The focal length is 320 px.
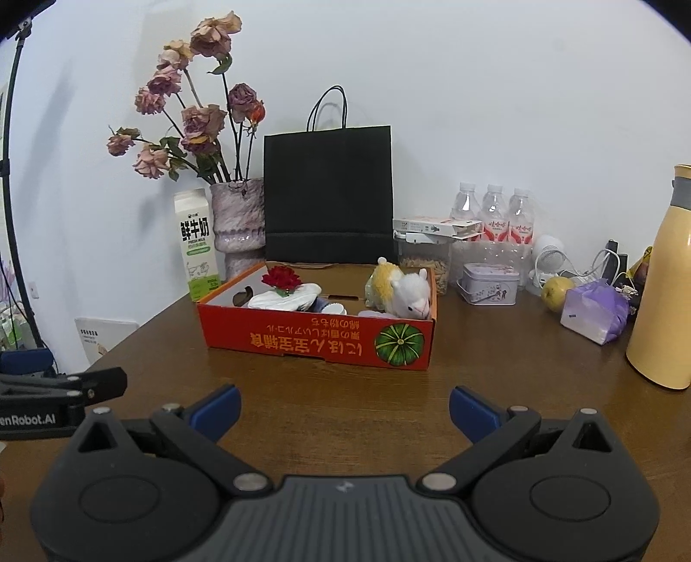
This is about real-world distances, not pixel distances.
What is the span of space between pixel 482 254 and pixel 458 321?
20.1 cm

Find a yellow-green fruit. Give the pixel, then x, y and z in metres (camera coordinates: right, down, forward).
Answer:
(557, 293), at (0.387, -0.034, 0.496)

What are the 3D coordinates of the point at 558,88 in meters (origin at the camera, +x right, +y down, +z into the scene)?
(0.479, -0.505, 0.470)

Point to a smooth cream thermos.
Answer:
(665, 281)

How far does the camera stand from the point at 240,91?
44.2 cm

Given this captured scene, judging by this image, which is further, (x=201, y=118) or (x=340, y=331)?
(x=201, y=118)

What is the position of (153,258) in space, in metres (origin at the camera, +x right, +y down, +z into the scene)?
(-0.562, -0.155, 0.806)

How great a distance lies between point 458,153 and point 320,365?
520 millimetres

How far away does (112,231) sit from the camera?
0.80 meters

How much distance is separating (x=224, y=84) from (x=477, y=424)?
2.672ft

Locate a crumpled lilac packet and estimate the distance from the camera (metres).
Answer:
(594, 316), 0.410 metres

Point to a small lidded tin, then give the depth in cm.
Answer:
[490, 284], 55.3 cm

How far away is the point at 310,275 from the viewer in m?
0.61

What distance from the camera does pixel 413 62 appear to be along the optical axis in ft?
1.71

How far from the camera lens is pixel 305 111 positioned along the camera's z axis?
604mm

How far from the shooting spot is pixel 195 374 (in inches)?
15.43

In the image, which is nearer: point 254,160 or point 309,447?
point 309,447

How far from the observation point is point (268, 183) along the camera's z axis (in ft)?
1.90

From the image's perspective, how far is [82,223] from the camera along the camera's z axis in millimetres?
800

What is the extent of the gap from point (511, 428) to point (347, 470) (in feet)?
0.69

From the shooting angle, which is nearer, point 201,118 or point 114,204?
point 201,118
